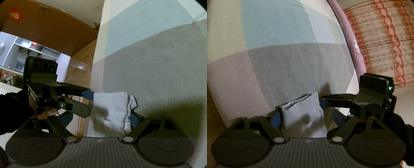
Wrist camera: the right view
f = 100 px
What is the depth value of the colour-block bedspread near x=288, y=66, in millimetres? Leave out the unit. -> 148
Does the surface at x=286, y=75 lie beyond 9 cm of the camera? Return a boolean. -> true
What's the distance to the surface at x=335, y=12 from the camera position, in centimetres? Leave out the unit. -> 77.4
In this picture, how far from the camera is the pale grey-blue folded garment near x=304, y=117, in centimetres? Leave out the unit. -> 14.7
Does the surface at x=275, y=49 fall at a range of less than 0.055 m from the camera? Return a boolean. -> false
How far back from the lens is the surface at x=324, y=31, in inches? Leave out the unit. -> 13.5
